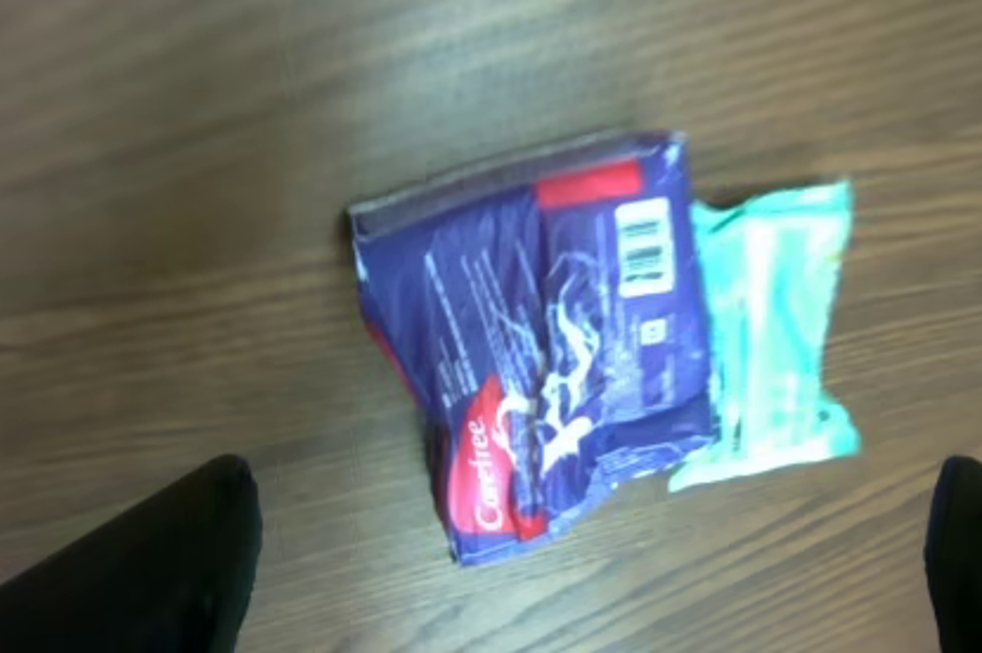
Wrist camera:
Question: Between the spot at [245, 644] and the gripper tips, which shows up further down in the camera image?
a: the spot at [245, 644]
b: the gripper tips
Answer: a

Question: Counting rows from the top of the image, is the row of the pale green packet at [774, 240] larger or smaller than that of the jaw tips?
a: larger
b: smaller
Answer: b

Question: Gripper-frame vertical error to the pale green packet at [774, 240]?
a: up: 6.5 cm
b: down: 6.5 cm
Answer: b

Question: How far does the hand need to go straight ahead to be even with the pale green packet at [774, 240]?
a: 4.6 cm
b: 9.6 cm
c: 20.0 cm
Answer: c

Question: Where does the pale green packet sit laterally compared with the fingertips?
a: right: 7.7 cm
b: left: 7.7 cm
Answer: a

